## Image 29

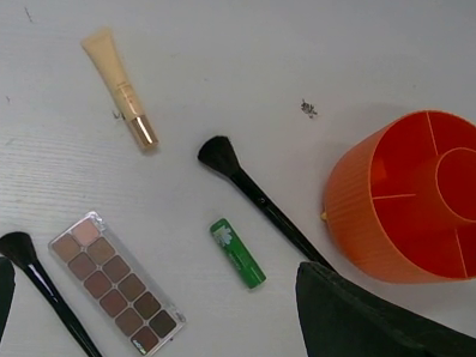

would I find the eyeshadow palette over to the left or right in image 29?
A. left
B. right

A

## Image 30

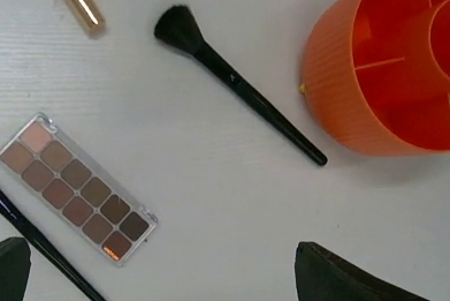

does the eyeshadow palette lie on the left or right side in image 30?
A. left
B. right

A

